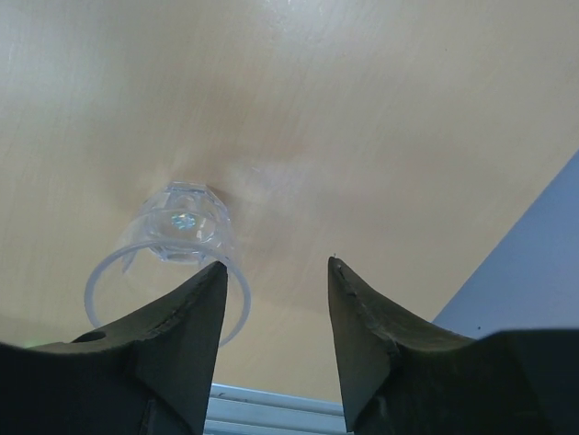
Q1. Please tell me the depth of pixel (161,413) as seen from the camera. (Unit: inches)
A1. 2.9 inches

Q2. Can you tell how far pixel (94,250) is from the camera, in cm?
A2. 20.8 centimetres

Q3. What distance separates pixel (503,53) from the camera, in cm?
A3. 18.9 centimetres

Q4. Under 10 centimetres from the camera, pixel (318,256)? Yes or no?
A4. No

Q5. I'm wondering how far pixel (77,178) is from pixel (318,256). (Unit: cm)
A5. 14.5 centimetres

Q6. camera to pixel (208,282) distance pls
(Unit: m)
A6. 0.114 metres

